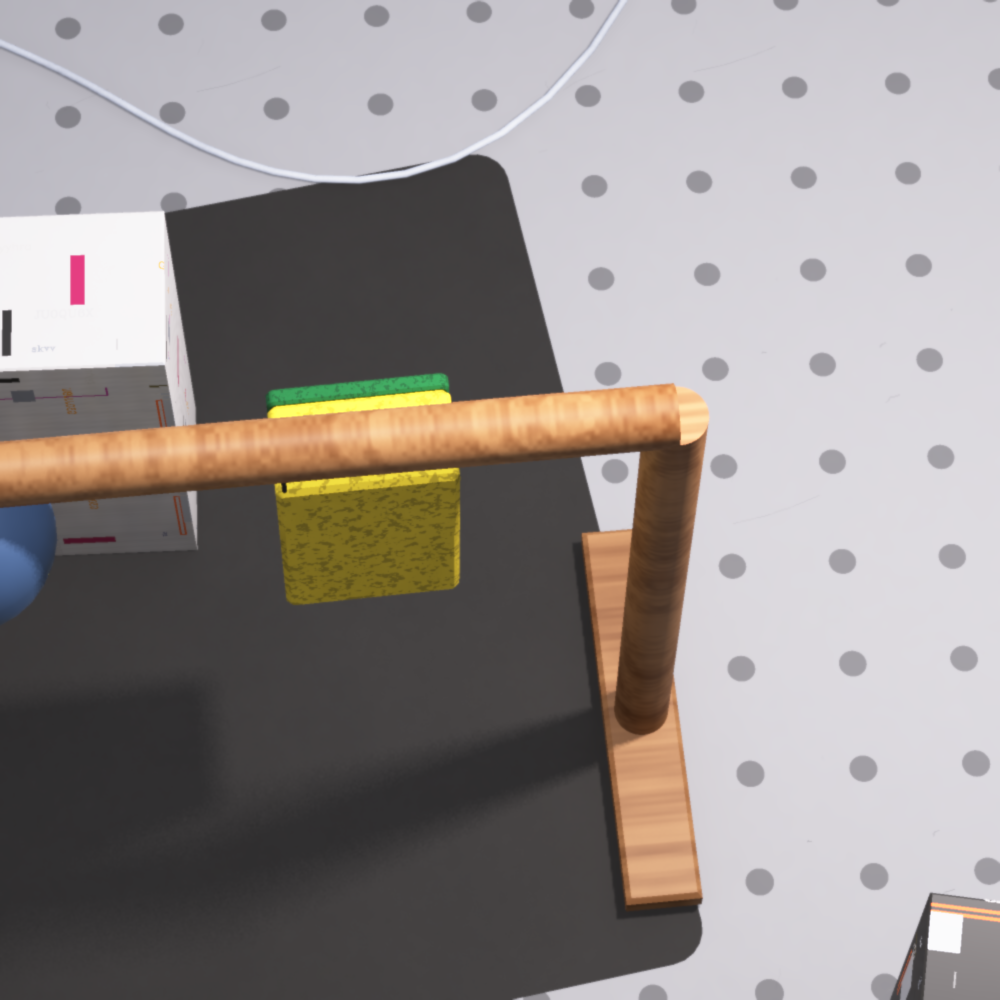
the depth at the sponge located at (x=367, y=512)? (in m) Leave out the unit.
1.2
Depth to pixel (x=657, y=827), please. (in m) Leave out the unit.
1.4
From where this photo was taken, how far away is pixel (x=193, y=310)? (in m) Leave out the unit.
1.5
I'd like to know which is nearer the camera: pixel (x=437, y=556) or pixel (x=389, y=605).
pixel (x=437, y=556)
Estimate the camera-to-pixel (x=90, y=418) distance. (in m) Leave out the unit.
1.3
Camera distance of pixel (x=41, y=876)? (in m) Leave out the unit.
1.4
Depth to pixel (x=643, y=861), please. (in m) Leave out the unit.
1.4
